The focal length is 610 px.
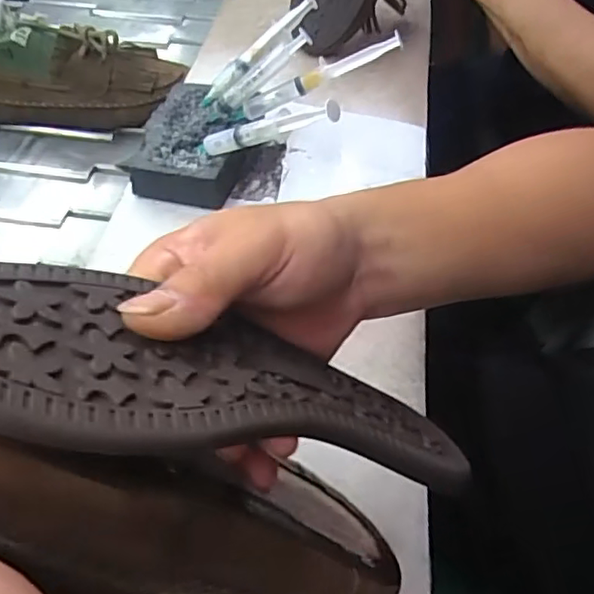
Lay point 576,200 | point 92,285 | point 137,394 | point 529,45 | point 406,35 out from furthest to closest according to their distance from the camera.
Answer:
point 406,35
point 529,45
point 576,200
point 92,285
point 137,394

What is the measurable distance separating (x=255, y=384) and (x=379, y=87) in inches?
18.56

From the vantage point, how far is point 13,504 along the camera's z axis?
0.526ft

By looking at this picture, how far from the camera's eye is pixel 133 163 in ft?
1.573

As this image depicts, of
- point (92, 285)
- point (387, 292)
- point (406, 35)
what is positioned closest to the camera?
point (92, 285)

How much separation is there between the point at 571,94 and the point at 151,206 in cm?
42.8

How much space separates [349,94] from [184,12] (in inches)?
15.21

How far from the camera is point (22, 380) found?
0.533ft

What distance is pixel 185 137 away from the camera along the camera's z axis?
0.504 metres

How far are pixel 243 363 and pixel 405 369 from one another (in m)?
0.207

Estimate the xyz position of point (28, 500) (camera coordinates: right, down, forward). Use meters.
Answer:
(-0.067, 0.050, 0.161)

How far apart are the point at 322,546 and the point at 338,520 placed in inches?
1.41

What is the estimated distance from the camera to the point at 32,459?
0.158m

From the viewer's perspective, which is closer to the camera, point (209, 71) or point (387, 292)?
point (387, 292)

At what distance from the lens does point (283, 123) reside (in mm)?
434

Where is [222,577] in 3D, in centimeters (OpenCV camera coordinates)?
(-2.4, 9.3, 21.7)

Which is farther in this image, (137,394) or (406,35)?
(406,35)

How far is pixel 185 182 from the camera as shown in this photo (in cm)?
47.4

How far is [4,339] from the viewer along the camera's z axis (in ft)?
0.566

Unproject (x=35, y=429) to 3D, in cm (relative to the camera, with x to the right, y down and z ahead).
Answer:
(-6.3, 3.1, 15.5)

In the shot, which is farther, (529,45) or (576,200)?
(529,45)

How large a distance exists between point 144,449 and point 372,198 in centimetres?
18.3

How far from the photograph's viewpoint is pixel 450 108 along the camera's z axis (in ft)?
2.542
